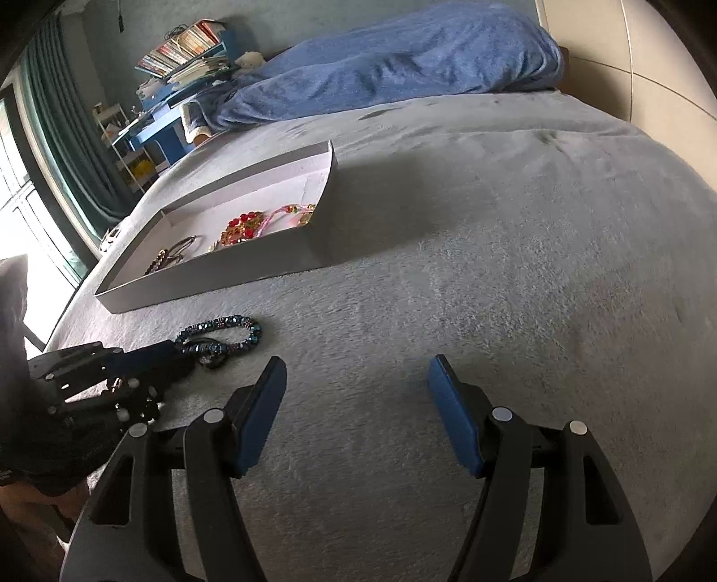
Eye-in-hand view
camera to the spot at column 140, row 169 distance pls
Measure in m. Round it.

The depth is 1.49 meters.

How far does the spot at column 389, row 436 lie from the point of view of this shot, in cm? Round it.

About 11 centimeters.

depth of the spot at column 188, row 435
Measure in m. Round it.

0.06 meters from the camera.

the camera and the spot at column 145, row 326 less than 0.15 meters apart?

no

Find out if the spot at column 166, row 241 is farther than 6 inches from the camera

yes

